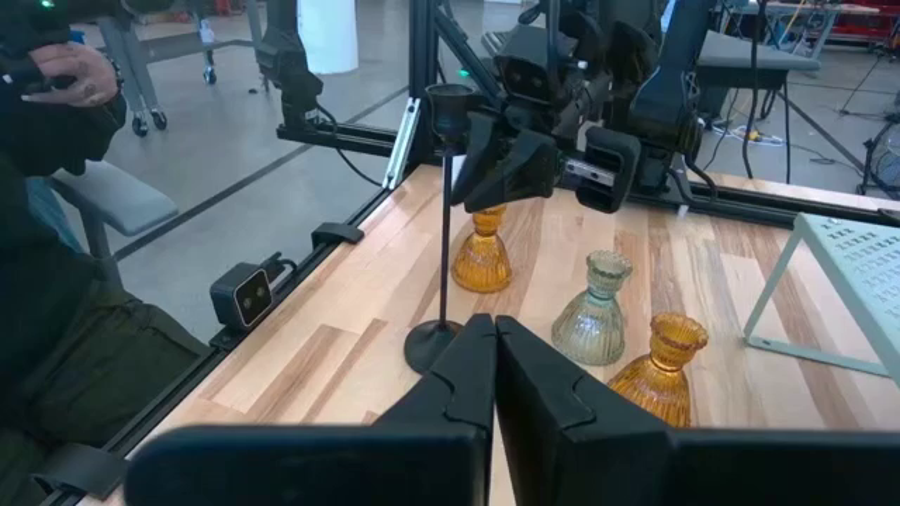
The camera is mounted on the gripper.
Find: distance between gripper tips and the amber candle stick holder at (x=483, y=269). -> 375 mm
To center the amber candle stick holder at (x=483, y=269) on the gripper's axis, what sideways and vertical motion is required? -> right by 23 mm, down by 127 mm
